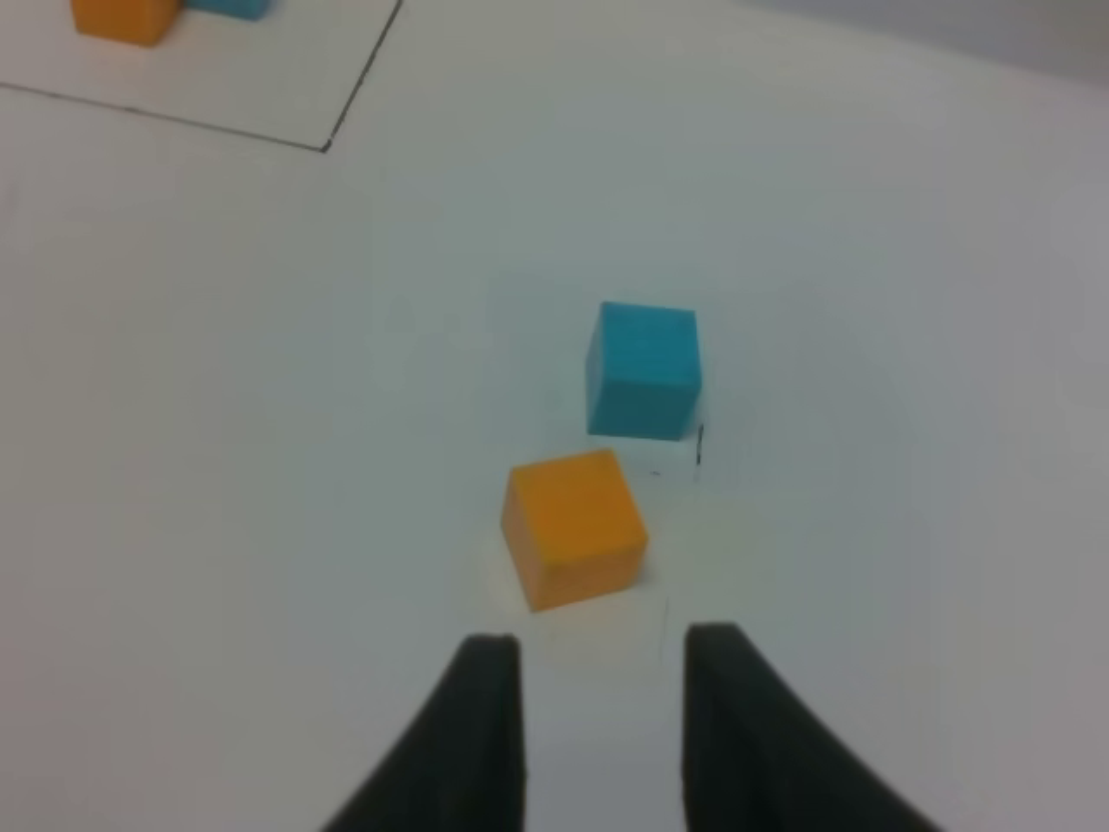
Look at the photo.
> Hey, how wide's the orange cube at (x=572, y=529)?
50 mm.
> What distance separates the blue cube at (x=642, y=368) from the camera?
415 mm.
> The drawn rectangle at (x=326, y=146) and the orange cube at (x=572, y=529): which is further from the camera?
The drawn rectangle.
